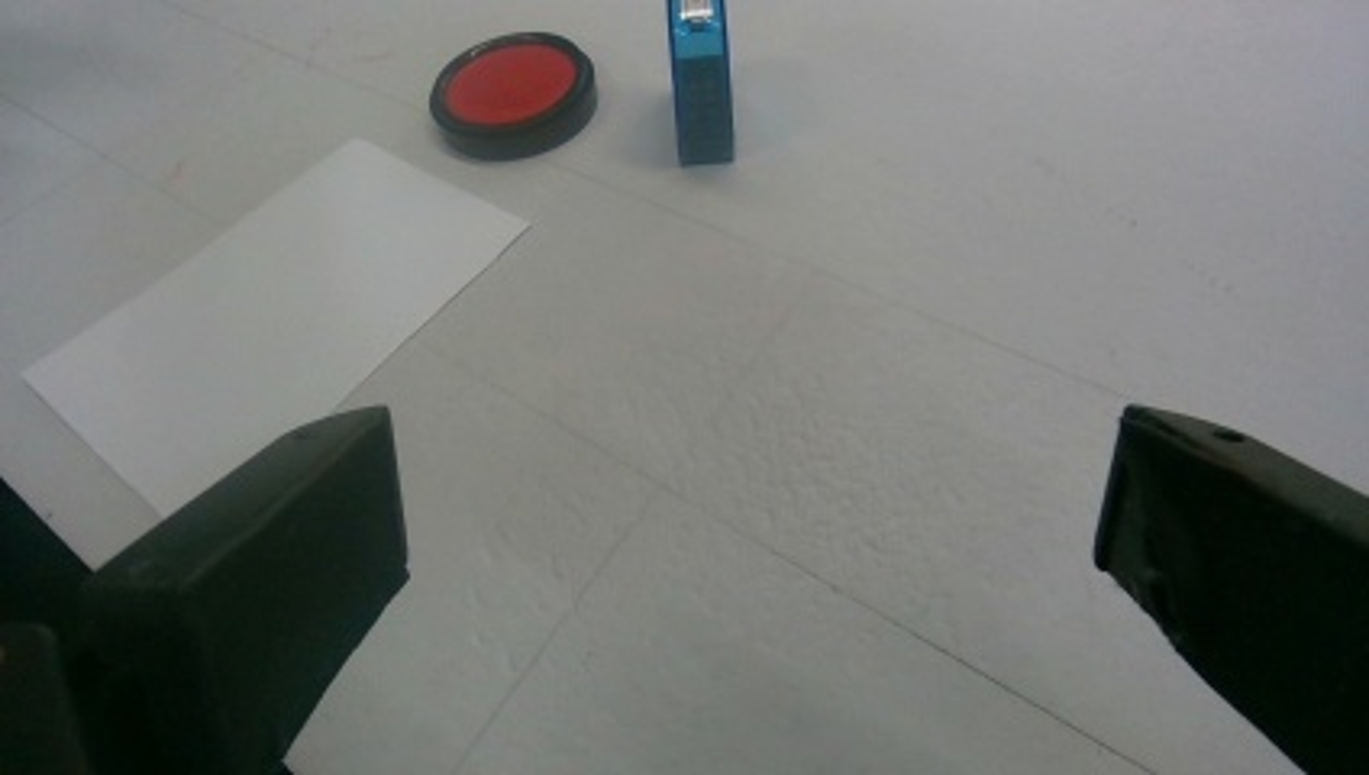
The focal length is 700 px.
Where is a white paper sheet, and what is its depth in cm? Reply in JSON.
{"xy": [234, 353], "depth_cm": 24.0}
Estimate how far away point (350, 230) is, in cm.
26.8
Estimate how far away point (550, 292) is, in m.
0.242
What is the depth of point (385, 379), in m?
0.228
